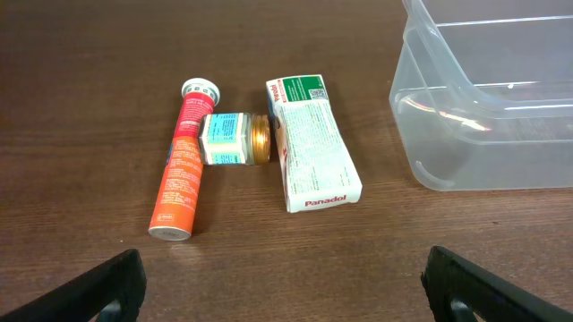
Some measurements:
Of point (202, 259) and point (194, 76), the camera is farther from point (194, 76).
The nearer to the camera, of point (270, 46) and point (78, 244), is point (78, 244).
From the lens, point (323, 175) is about 20.2 cm away.
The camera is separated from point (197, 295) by 18.9 cm.
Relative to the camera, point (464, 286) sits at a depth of 7.5 cm.
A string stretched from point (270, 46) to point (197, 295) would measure 27.2 cm.
